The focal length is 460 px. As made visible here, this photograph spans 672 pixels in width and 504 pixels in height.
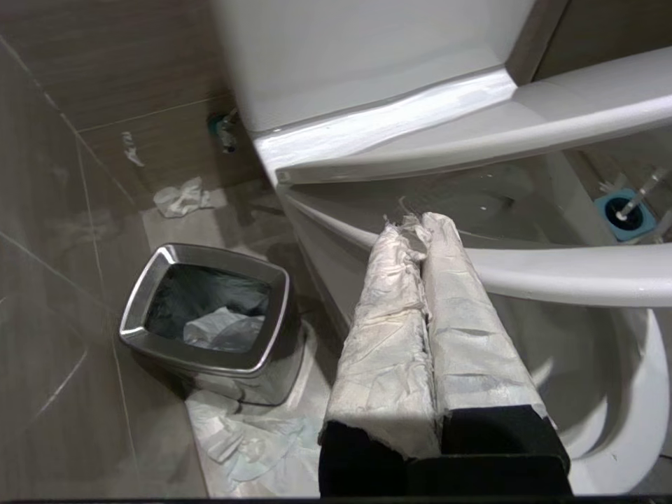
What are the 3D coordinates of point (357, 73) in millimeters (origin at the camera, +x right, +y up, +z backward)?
(28, 223, -569)

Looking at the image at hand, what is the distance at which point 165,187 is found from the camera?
1088mm

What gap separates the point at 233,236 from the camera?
1076 mm

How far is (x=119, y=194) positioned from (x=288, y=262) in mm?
390

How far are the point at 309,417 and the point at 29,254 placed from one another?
1.808 ft

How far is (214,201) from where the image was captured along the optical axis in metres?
1.121

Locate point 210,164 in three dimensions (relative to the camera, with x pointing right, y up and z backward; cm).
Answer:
(-28.5, 20.3, -107.2)

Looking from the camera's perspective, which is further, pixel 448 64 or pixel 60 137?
pixel 60 137

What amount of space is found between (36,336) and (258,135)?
35.8 cm

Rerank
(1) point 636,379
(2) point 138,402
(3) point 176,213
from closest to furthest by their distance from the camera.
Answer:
(1) point 636,379
(2) point 138,402
(3) point 176,213

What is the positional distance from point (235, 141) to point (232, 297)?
351 mm

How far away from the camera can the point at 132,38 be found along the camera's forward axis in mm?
774

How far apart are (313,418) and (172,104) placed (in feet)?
2.204

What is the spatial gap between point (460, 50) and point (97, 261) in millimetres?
656

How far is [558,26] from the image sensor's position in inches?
40.40

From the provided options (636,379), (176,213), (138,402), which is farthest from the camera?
(176,213)

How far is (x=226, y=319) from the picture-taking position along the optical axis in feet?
2.773

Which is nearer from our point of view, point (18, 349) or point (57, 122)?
point (18, 349)

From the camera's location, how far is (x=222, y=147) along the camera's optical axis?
40.65 inches

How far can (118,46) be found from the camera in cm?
78.1

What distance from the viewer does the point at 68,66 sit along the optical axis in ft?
2.564

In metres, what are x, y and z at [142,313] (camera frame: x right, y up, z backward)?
(-0.292, -0.093, -0.713)

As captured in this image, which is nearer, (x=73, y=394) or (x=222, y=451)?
(x=73, y=394)
